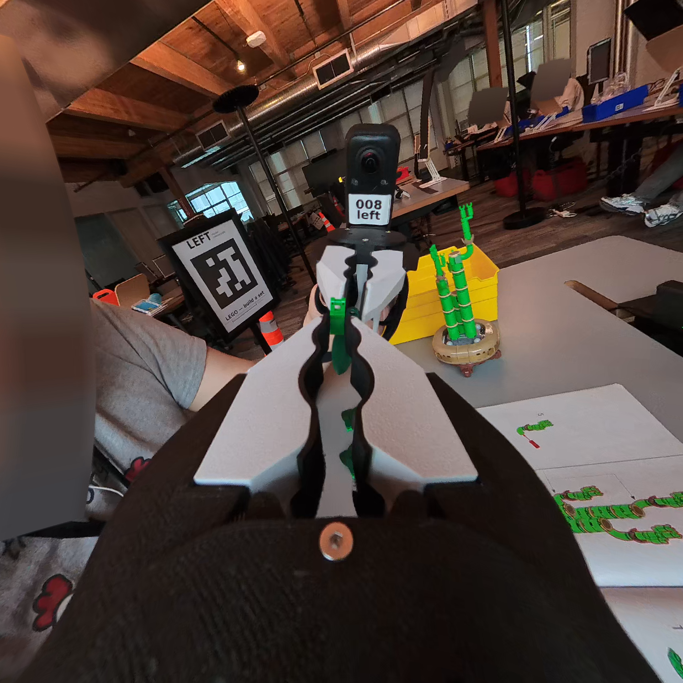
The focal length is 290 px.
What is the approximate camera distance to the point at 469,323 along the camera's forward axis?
16.78 inches

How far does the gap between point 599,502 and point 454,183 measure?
5.888ft

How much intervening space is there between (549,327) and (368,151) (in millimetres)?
421

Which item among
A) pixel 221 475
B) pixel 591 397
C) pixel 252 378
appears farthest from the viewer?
pixel 591 397

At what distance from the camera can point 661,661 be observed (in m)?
0.177

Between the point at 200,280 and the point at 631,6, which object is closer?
the point at 200,280

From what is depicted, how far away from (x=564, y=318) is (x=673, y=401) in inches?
7.87

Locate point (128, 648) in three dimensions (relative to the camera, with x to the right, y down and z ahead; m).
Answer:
(-0.029, 0.042, 0.039)

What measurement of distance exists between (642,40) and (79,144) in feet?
30.154

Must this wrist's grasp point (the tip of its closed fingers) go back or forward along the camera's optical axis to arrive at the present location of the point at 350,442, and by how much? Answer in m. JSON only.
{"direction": "forward", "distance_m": 0.271}

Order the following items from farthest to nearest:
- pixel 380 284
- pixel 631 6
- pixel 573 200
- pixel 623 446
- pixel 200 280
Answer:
1. pixel 573 200
2. pixel 631 6
3. pixel 200 280
4. pixel 623 446
5. pixel 380 284

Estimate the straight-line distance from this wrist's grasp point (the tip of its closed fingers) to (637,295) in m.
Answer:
0.567

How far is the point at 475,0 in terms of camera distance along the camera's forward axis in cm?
459.5

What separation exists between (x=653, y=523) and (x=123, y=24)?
3579 millimetres

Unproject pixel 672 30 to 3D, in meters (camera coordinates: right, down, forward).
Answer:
(1.664, -1.564, 1.439)

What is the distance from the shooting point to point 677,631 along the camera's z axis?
18.3 centimetres

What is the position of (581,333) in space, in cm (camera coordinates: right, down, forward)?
(36.3, -1.2, 43.4)

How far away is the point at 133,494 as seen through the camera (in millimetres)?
61

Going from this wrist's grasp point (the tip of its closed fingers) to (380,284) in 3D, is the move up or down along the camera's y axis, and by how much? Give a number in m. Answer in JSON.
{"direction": "up", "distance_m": 0.023}

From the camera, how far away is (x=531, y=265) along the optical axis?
2.200ft

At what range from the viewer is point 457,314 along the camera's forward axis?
0.441m

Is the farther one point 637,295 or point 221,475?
point 637,295

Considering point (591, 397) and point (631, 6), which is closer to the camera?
point (591, 397)

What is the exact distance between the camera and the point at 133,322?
40.1cm

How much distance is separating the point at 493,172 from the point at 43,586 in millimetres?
5049

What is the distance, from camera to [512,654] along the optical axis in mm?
39

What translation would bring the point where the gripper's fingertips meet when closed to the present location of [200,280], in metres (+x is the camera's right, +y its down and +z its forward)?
(-0.373, -0.149, 0.606)
